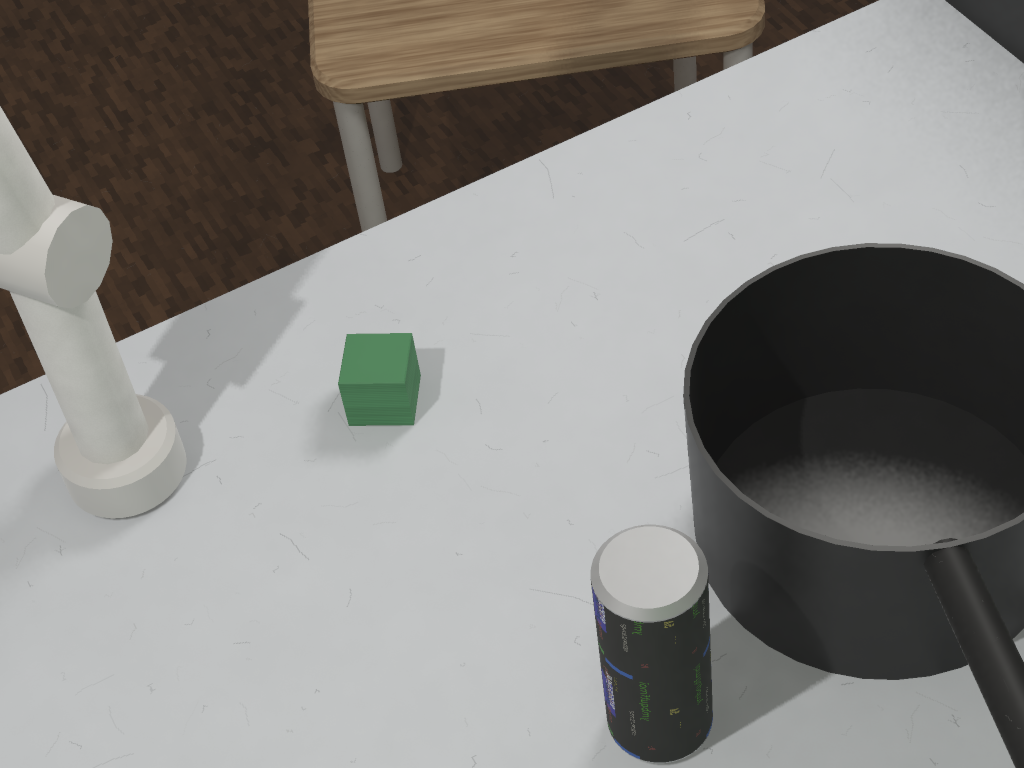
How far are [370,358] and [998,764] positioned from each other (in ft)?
1.342

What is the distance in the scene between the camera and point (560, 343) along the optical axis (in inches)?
43.42

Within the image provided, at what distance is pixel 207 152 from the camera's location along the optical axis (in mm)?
2398

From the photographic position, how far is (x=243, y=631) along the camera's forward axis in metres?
0.989

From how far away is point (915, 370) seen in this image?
40.63 inches

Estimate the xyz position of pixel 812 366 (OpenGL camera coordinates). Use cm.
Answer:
(16.9, 1.0, -103.3)

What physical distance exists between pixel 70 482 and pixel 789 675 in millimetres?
410

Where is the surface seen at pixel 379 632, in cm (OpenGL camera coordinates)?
(-7.1, -13.2, -98.0)

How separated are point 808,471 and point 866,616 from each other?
0.473 ft

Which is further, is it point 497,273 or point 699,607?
point 497,273

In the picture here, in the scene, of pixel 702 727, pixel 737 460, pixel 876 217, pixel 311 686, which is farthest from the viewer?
pixel 876 217

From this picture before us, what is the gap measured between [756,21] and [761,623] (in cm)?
93.7

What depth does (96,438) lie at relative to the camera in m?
1.012

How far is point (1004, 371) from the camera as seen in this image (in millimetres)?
989

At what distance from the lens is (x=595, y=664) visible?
95.3cm

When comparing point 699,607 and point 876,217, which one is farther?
point 876,217

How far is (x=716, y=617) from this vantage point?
3.166 ft
